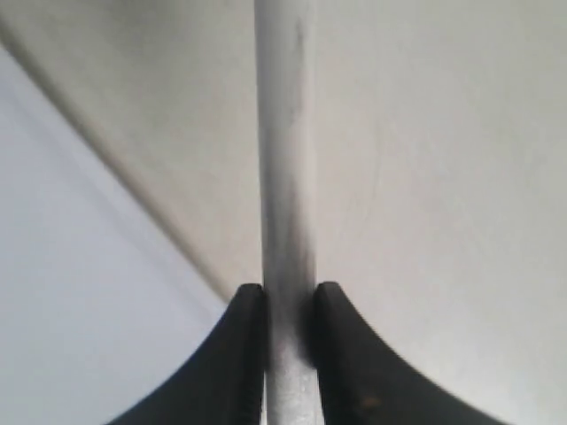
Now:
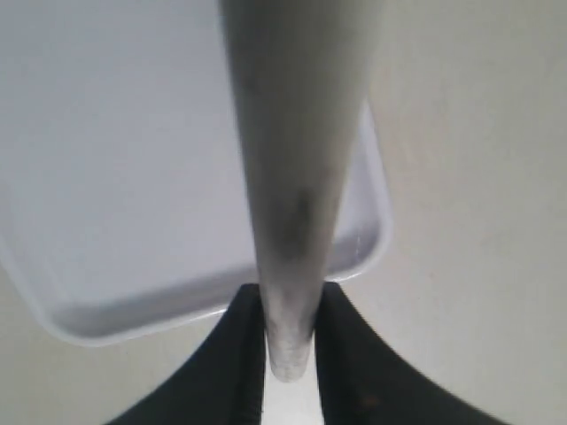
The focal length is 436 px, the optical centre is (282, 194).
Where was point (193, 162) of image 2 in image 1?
[17, 362]
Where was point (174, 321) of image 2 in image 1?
out of view
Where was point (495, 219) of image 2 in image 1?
[397, 305]
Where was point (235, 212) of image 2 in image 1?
[87, 400]
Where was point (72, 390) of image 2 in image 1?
out of view
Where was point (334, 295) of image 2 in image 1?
on the gripper
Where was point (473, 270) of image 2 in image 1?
hidden
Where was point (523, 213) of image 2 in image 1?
[428, 288]
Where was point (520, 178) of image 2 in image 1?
[403, 251]
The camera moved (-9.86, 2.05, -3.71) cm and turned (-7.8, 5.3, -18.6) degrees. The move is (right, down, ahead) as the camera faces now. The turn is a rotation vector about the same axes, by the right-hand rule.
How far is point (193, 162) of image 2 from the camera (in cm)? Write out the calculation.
Same point in image 1: (17, 362)
Lens distortion: small
Without the rotation = (17, 362) rotated by (7.8, -5.3, 18.6) degrees = (-65, 205)
Disparity in x = -65 - 193 = -258 px
Pixels from centre = -65 - 282 = -347 px
Depth = (focal length * move right - pixels from centre * move ahead) / disparity = (436 * (-9.86) - (-347) * (-3.71)) / (-258) = (-4298.96 - 1287.37) / (-258) = -5586.33 / (-258) = 21.7 cm
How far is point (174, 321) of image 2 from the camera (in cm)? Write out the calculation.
Same point in image 1: out of view, so can't triangulate
Depth by eye: about 24.9 cm
